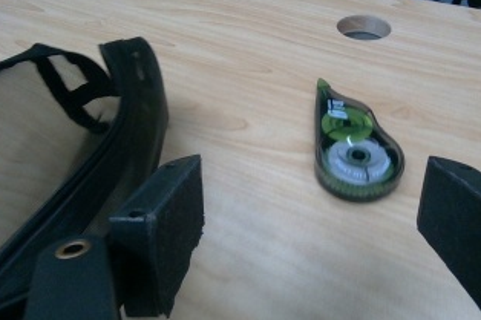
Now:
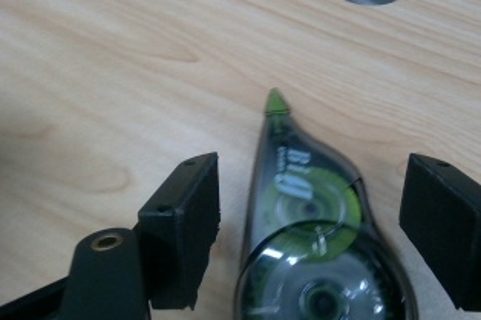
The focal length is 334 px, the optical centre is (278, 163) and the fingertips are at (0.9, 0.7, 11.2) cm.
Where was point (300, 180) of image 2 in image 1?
[340, 111]
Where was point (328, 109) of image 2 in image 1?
[349, 90]
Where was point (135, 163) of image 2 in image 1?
[248, 117]
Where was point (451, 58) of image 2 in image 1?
[419, 63]
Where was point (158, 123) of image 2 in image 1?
[256, 100]
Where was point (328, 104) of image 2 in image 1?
[349, 88]
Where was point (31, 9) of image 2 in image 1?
[171, 53]
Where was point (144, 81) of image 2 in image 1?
[244, 82]
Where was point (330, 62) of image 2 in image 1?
[348, 68]
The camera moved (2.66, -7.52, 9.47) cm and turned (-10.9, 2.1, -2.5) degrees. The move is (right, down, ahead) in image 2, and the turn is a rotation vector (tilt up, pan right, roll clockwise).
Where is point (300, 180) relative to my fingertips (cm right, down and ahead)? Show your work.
Same point in image 1: (340, 111)
Lens distortion: small
Without the rotation = (340, 111) rotated by (10.9, -2.1, 2.5) degrees = (334, 46)
Shift in y = 46 - 180 = -134 px
Pixels from centre = 46 - 163 = -117 px
Depth = (focal length * move down - pixels from centre * move ahead) / shift = (334 * (-7.52) - (-117) * 9.47) / (-134) = (-2511.68 - (-1107.99)) / (-134) = -1403.69 / (-134) = 10.5 cm
Right of the camera = (x - centre x) * depth / focal length = (300 - 278) * 10.5 / 334 = 0.7 cm
Down from the camera = (y - centre y) * depth / focal length = (180 - 163) * 10.5 / 334 = 0.5 cm
From the fingertips = (right, down, depth) - fingertips = (0.7, 0.5, 10.5) - (0.9, 0.7, 11.2) = (-0.2, -0.2, -0.7) cm
Would closing now pinch that exact spot? yes
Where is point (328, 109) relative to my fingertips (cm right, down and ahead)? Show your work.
Same point in image 1: (349, 90)
Lens distortion: small
Without the rotation = (349, 90) rotated by (10.9, -2.1, 2.5) degrees = (345, 24)
Shift in y = 24 - 109 = -85 px
Pixels from centre = 24 - 163 = -139 px
Depth = (focal length * move down - pixels from centre * move ahead) / shift = (334 * (-7.52) - (-139) * 9.47) / (-85) = (-2511.68 - (-1316.33)) / (-85) = -1195.35 / (-85) = 14.1 cm
Right of the camera = (x - centre x) * depth / focal length = (328 - 278) * 14.1 / 334 = 2.1 cm
Down from the camera = (y - centre y) * depth / focal length = (109 - 163) * 14.1 / 334 = -2.3 cm
From the fingertips = (right, down, depth) - fingertips = (2.1, -2.3, 14.1) - (0.9, 0.7, 11.2) = (1.2, -3.0, 2.9) cm
Would closing now pinch that exact spot? no
